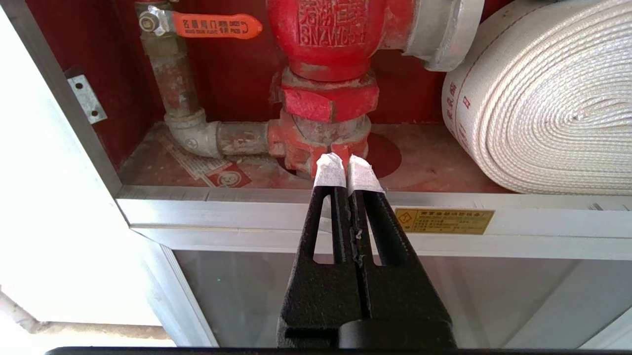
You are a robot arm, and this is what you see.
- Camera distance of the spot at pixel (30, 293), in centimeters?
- ~88.0 centimeters.
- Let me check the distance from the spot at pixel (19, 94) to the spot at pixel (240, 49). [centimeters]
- ~20.7 centimeters.
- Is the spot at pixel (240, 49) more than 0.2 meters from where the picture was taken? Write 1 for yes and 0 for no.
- 1
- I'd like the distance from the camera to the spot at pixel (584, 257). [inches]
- ~13.1 inches.
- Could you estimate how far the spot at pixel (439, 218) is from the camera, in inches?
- ~12.0 inches.
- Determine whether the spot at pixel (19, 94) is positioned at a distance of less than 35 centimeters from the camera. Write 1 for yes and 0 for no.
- 1
